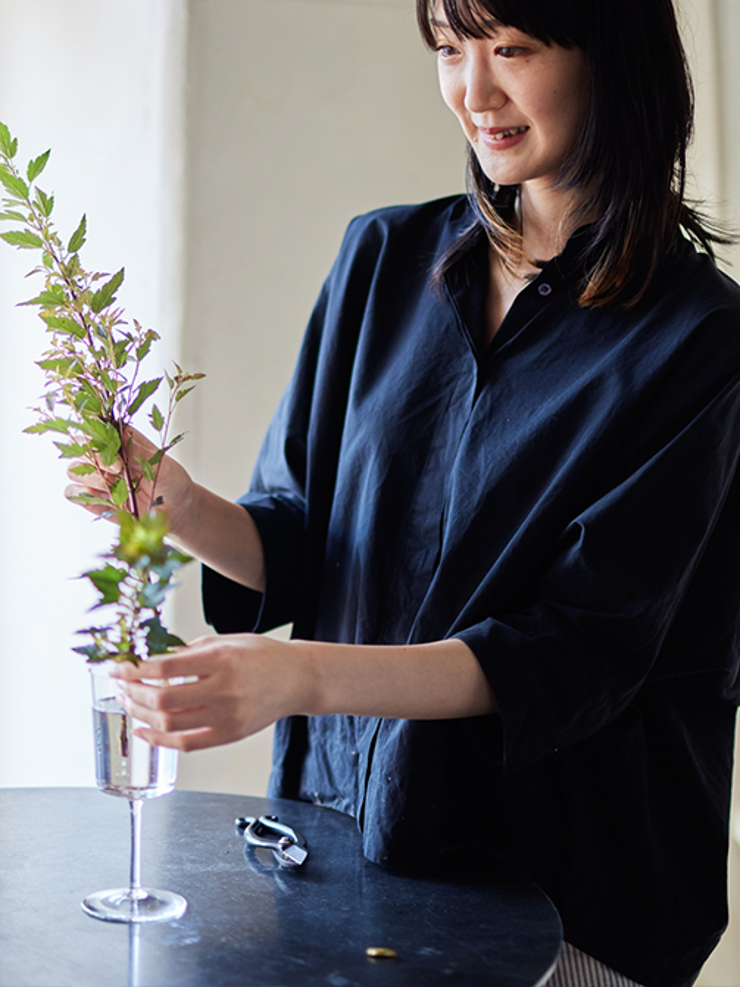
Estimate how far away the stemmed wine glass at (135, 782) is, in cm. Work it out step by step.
Edge pixels: (113, 662), (111, 920)
Real size ≈ 17.3 cm
Size in pixels = √((113 − 111)² + (920 − 662)²) = 258 px
Focal length ≈ 1560 px
Distance from the camera = focal length × real size / size in pixels = 1560 × 17.3 / 258 = 104.6 cm
